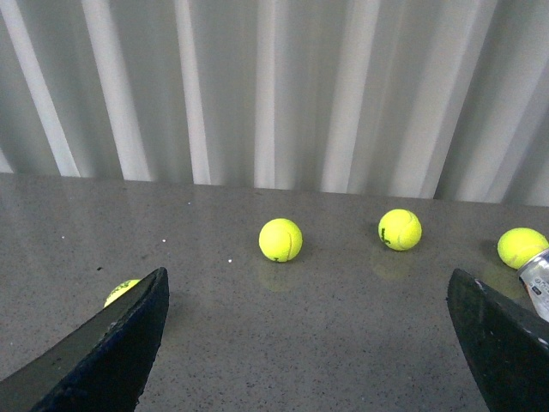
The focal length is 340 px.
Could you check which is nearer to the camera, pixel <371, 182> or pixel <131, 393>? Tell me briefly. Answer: Closer: pixel <131, 393>
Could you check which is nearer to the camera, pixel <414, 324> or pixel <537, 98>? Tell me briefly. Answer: Closer: pixel <414, 324>
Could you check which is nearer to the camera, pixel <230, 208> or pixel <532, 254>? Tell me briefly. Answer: Closer: pixel <532, 254>
